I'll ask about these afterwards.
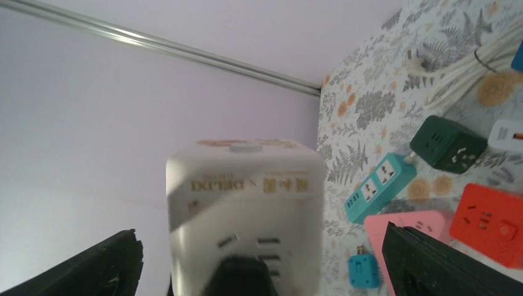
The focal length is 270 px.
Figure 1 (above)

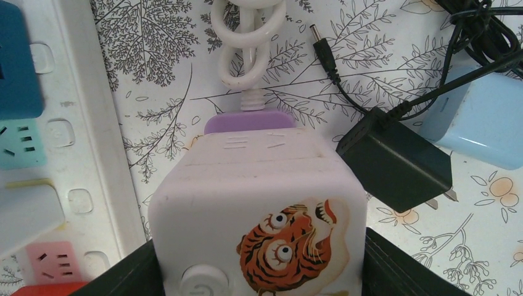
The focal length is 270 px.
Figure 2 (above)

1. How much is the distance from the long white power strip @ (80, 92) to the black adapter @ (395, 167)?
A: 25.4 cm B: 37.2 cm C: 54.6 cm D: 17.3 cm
D
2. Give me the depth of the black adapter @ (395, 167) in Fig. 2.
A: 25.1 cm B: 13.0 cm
B
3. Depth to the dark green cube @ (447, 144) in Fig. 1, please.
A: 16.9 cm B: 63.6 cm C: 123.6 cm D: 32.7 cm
D
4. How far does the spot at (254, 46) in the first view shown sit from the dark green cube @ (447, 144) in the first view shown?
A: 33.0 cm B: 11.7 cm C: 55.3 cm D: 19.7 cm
C
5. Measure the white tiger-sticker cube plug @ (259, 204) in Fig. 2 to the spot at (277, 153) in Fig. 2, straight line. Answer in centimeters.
2.6 cm
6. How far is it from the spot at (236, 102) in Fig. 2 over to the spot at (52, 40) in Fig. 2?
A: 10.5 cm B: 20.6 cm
A
